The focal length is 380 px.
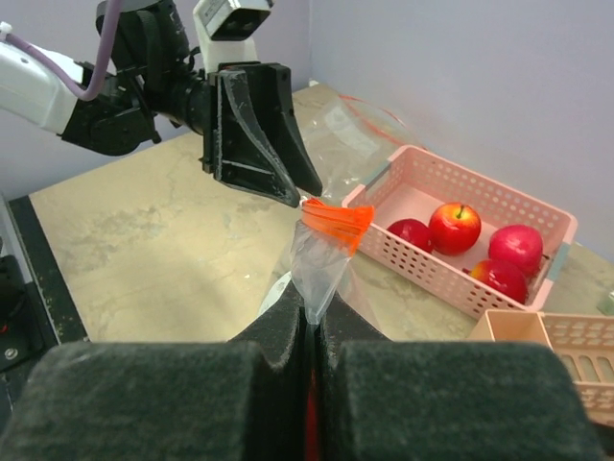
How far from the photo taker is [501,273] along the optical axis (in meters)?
0.500

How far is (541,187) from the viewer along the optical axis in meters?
0.649

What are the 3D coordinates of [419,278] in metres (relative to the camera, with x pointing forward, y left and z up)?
(0.552, -0.156, -0.062)

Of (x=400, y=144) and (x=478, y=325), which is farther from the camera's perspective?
(x=400, y=144)

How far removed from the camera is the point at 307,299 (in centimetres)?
10.8

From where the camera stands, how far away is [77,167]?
0.752 m

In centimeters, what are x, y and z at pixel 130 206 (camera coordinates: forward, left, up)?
(67.8, 33.0, 5.2)

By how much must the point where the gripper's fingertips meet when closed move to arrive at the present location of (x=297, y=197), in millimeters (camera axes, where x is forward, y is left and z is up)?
(178, 12, 49)

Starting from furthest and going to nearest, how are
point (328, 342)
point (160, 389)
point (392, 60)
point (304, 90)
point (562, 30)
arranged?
point (304, 90), point (392, 60), point (562, 30), point (328, 342), point (160, 389)

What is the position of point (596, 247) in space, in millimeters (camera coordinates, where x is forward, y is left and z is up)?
(619, -471, -19)

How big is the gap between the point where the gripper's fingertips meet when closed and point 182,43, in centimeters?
29.0

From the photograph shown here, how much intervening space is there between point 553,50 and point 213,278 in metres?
0.605

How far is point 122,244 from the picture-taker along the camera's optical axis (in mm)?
621

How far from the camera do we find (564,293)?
1.854ft

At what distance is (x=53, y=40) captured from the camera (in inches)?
23.97

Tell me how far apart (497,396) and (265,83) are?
35.0 cm

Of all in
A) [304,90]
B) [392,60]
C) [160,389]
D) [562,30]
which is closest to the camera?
[160,389]

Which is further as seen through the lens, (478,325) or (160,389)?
(478,325)

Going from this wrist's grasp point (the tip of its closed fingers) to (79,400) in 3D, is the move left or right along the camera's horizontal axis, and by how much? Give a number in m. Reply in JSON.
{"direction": "left", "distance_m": 0.018}

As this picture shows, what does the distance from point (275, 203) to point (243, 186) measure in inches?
13.28

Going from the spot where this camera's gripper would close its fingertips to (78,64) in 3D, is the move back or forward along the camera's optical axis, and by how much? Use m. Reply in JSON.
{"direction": "forward", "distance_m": 0.203}

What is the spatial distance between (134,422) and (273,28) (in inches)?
37.92

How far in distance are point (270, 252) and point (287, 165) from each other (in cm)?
27.4

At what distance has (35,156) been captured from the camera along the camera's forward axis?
0.692 metres

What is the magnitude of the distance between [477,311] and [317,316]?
48.4 centimetres

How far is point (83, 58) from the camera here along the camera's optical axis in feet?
2.127

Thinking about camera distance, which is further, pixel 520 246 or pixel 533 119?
pixel 533 119
